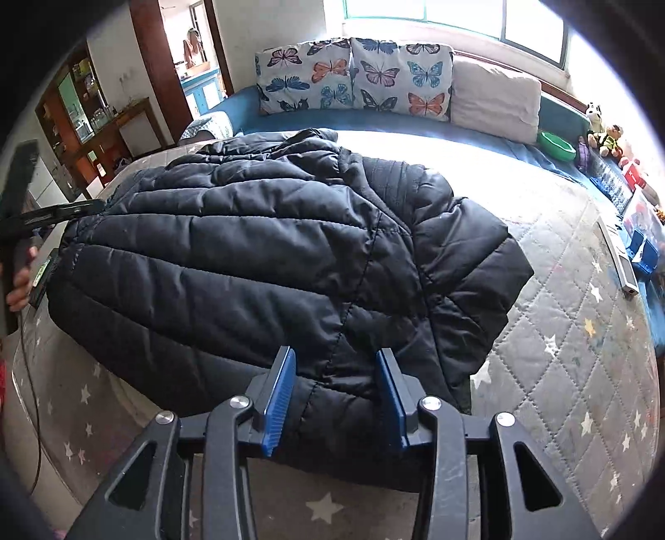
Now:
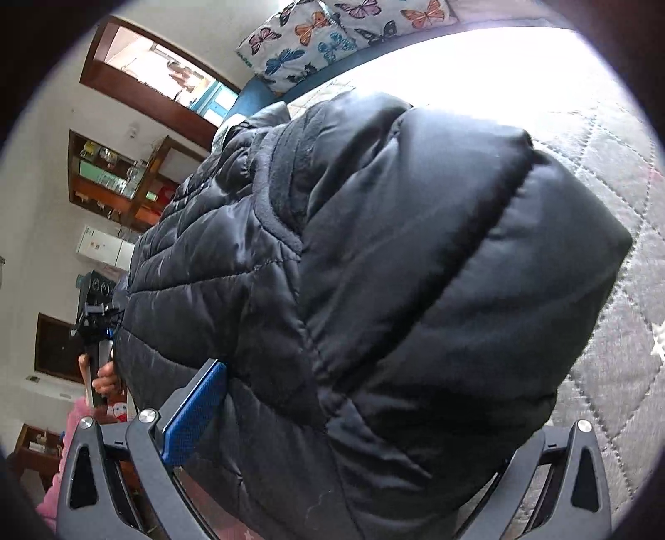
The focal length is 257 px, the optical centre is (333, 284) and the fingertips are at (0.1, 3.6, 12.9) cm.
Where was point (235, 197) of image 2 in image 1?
[324, 181]
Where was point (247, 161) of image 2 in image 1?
[339, 163]
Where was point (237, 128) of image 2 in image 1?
[311, 131]
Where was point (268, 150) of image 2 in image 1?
[362, 166]
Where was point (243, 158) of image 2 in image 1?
[334, 159]
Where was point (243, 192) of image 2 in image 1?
[335, 180]
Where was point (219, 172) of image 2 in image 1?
[298, 155]
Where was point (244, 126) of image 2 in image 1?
[318, 136]
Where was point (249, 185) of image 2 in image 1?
[341, 179]
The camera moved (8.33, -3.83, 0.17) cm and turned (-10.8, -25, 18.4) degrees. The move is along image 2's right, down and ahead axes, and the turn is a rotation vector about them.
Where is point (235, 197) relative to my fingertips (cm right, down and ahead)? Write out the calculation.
In image 1: (324, 181)
Lens distortion: small
Corrected for the turn = (324, 181) rotated by (10.8, 25, -18.4) degrees = (397, 102)
Parallax in x = 397 - 235 = 162 px
Pixels from centre = 397 - 333 = 64 px
Depth = (focal length × move right - pixels from centre × move ahead) / parallax = (257 × 8.33 - 64 × 0.17) / 162 = (2140.81 - 10.88) / 162 = 2129.93 / 162 = 13.1 cm
Right of the camera ≈ -5.5 cm
Down from the camera ≈ -4.8 cm
From the fingertips = (right, down, depth) - fingertips = (-5.5, -4.8, 13.1) - (0.1, 3.6, 12.9) = (-5.6, -8.4, 0.2) cm
Between the fingers? no
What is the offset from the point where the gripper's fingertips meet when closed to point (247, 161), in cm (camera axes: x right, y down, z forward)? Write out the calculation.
In image 1: (339, 163)
Lens distortion: significant, but it mostly cancels in the depth
Corrected for the turn = (339, 163) rotated by (10.8, 25, -18.4) degrees = (408, 69)
Parallax in x = 408 - 247 = 161 px
Pixels from centre = 408 - 333 = 75 px
Depth = (focal length × move right - pixels from centre × move ahead) / parallax = (257 × 8.33 - 75 × 0.17) / 161 = (2140.81 - 12.75) / 161 = 2128.06 / 161 = 13.2 cm
Right of the camera ≈ -5.0 cm
Down from the camera ≈ -7.2 cm
From the fingertips = (right, down, depth) - fingertips = (-5.0, -7.2, 13.2) - (0.1, 3.6, 12.9) = (-5.1, -10.8, 0.3) cm
Between the fingers? no
